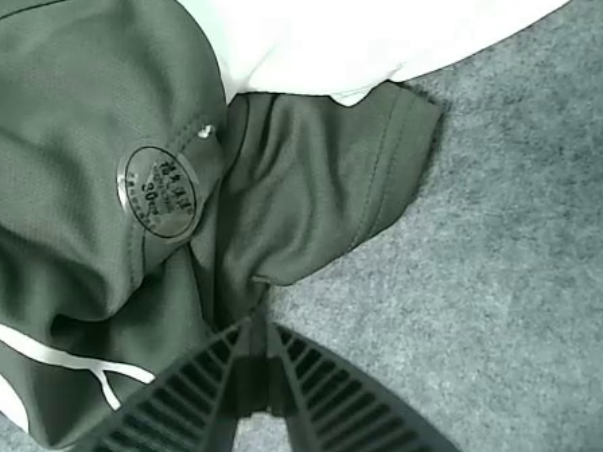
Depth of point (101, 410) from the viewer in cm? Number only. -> 20.6
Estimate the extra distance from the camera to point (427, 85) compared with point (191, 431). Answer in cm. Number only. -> 13.8
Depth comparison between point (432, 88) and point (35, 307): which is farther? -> point (432, 88)
